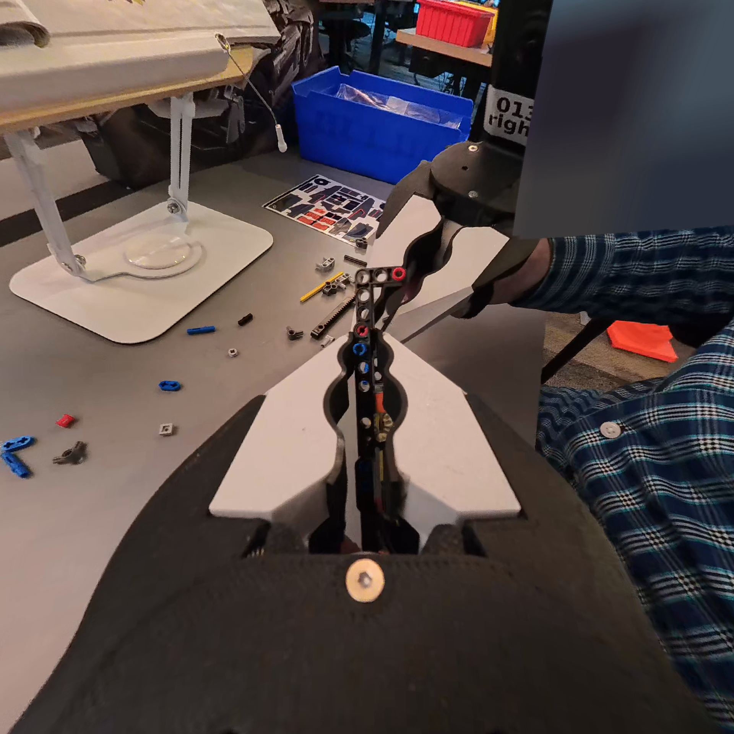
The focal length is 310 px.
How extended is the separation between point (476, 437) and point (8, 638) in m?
0.260

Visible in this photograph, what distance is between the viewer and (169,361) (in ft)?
0.895

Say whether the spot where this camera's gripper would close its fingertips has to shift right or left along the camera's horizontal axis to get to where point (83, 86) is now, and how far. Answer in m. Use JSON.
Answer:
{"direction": "left", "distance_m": 0.177}

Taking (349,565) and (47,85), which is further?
(47,85)

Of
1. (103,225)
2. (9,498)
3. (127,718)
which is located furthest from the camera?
(103,225)

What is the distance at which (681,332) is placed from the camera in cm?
28.7

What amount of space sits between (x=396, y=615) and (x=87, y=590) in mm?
227

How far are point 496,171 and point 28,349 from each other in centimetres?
38.6

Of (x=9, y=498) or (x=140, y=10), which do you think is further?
(x=140, y=10)

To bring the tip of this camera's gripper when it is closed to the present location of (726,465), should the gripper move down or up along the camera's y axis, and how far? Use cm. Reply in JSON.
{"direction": "down", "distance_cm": 5.9}

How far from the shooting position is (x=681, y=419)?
15.9 cm

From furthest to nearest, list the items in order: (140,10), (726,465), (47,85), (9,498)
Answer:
(140,10), (9,498), (47,85), (726,465)

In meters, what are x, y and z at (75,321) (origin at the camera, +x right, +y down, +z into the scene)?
(-0.264, -0.041, 0.279)

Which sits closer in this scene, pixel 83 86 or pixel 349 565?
pixel 349 565

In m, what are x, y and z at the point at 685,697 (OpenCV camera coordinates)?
(0.042, 0.044, 0.041)

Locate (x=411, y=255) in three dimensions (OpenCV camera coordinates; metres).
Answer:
(0.026, -0.065, 0.178)

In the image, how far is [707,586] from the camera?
135 mm

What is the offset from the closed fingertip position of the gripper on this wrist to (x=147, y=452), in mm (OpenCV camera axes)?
(-160, 78, 73)

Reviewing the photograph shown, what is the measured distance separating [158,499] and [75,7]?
12.45 inches

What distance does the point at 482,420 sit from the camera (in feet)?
0.279

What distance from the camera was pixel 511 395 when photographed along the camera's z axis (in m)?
0.303

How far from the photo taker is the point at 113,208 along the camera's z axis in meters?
0.396

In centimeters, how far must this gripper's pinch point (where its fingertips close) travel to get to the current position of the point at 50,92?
23.6

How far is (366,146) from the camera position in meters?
0.519

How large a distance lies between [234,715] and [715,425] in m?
0.214

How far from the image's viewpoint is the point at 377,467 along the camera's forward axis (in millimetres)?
125

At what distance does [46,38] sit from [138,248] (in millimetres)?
189
